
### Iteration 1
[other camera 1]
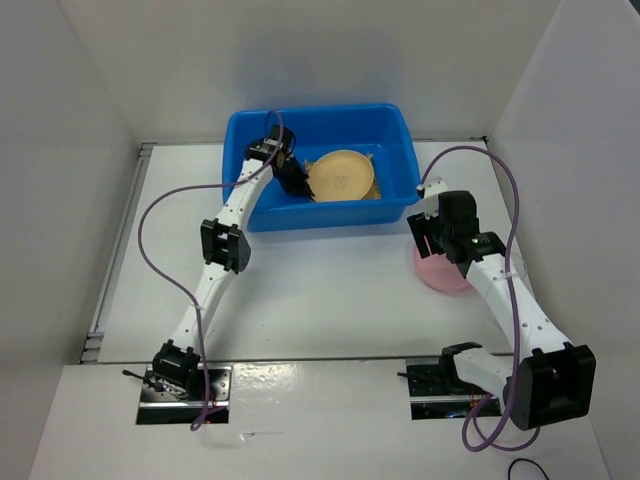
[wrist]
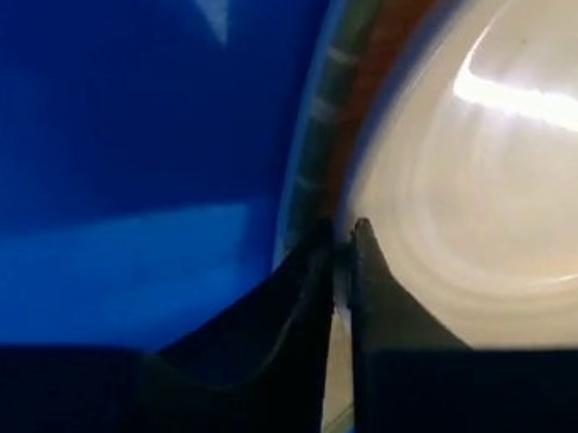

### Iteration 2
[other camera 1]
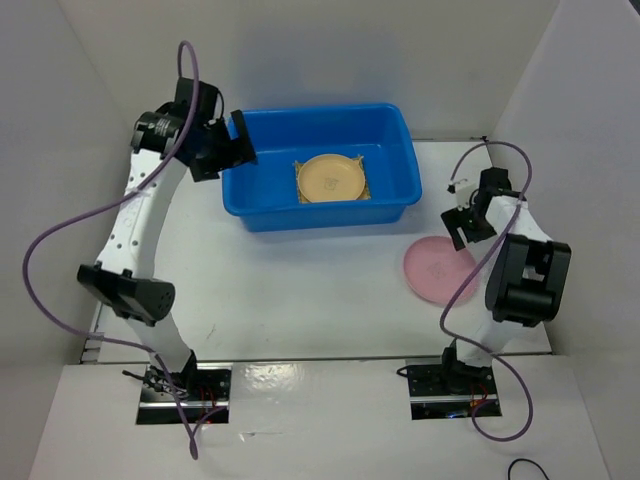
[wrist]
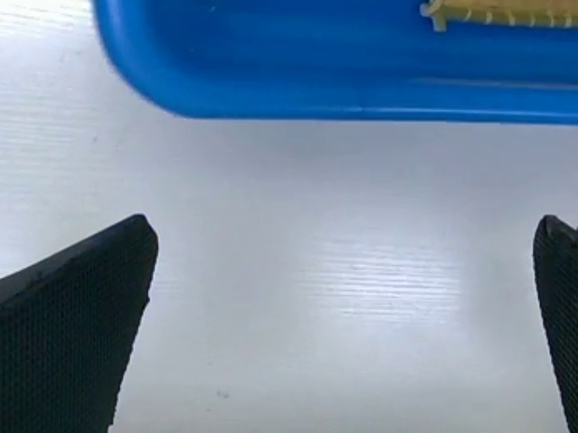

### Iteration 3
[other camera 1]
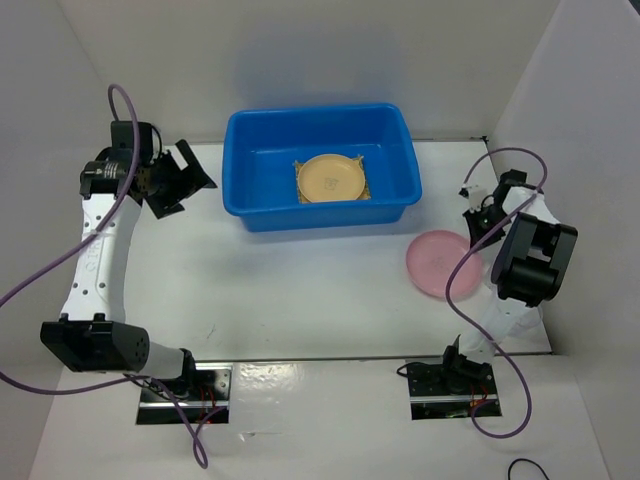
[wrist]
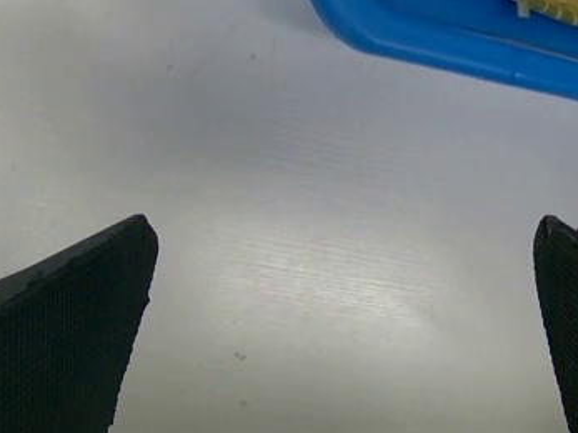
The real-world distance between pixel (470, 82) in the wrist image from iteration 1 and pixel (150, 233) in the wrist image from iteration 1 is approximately 7.2 cm.
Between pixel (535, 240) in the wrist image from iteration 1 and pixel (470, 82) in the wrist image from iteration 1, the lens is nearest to pixel (470, 82) in the wrist image from iteration 1.
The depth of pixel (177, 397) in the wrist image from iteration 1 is 4.2 cm.
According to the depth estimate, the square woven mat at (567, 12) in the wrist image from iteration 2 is 44.8 cm from the camera.
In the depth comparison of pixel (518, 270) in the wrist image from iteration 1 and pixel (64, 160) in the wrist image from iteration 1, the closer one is pixel (64, 160) in the wrist image from iteration 1.
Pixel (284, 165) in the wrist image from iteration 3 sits 43.8 cm from the camera.
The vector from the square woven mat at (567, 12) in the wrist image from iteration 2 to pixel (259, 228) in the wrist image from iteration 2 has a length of 27.4 cm.
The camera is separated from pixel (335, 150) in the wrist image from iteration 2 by 46.4 cm.
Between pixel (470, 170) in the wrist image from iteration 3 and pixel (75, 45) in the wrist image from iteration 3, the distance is 29.1 cm.
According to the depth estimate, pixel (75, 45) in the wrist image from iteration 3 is 36.9 cm from the camera.
